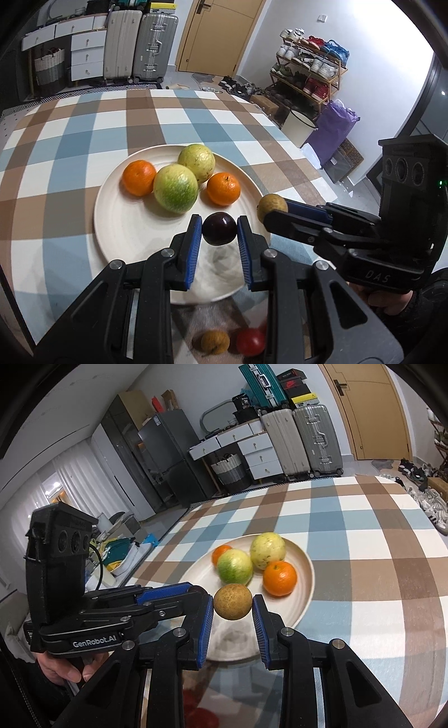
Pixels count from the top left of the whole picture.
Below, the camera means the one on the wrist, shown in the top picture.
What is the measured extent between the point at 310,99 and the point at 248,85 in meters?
0.82

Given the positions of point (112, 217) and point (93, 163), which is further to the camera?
point (93, 163)

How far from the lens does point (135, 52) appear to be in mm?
1294

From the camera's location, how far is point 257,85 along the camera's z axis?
2060 millimetres

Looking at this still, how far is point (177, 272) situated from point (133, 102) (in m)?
0.42

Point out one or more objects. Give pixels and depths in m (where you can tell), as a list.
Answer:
- cream plate (117, 224): 0.170 m
- dark purple plum (219, 228): 0.121 m
- small brown fruit (214, 342)
- red fruit (250, 341)

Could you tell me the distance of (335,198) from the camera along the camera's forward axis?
0.35 m

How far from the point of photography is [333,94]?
1270 millimetres

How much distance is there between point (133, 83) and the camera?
5.017 ft

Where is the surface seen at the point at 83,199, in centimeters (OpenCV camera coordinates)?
(-18.2, 3.3, 17.6)

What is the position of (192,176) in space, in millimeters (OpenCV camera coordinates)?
(-31, 2, 195)

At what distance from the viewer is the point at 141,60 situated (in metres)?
1.37

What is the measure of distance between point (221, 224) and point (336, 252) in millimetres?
92

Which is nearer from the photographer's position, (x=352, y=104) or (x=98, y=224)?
(x=98, y=224)

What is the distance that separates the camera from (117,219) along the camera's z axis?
0.17 m

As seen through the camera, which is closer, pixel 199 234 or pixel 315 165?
pixel 199 234

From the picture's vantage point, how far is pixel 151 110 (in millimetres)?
360

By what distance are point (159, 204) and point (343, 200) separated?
158.8cm
